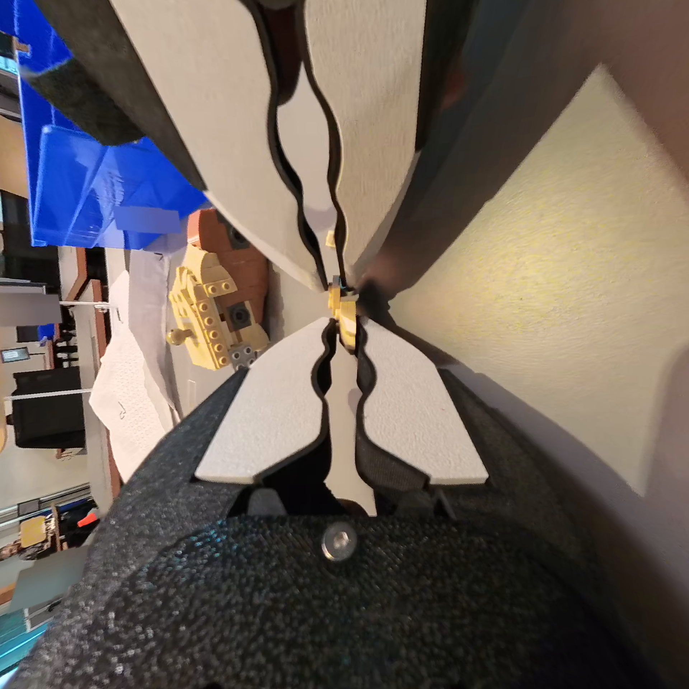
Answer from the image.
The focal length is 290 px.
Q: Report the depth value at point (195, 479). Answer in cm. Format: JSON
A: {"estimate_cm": 6.2}
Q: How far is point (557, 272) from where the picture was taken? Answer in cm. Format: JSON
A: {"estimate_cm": 9.4}
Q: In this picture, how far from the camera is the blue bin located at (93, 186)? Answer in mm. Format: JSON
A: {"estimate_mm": 208}
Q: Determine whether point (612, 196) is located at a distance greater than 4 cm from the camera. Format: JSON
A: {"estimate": true}
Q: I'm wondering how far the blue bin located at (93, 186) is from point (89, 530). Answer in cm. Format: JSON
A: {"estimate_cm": 579.4}
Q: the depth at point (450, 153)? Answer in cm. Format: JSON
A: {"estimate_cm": 11.5}
